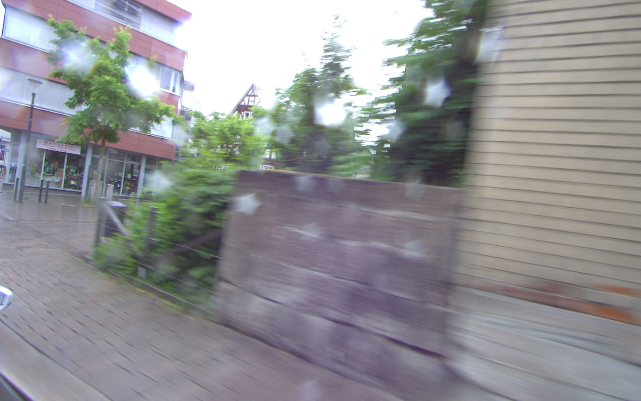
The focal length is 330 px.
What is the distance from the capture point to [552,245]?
2142 millimetres

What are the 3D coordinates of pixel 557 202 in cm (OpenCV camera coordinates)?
(153, -4, 214)

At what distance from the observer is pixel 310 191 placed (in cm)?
309

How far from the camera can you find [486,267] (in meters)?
2.29

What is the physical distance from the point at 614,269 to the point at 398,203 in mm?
1382

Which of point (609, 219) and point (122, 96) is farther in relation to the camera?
point (122, 96)

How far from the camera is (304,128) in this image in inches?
254

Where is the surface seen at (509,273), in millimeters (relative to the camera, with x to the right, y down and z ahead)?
(1284, 423, 2252)

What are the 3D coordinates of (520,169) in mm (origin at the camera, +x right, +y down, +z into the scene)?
(1344, -262, 2233)

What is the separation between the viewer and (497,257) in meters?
2.25

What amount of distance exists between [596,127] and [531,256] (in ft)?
2.84

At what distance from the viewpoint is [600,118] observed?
2.05m

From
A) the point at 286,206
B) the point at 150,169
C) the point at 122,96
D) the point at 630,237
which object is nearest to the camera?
the point at 630,237

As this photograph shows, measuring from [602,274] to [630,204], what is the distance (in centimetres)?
43

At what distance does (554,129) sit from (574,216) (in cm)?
55

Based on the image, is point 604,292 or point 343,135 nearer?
point 604,292

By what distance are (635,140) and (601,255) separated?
69 cm

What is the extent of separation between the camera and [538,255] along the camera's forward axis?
7.09ft

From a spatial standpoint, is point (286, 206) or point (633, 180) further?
point (286, 206)

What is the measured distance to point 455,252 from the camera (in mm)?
2370

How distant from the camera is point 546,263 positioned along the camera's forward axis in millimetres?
2127

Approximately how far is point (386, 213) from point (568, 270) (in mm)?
1242

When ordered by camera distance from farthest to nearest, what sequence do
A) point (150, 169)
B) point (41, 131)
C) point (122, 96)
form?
point (150, 169), point (41, 131), point (122, 96)
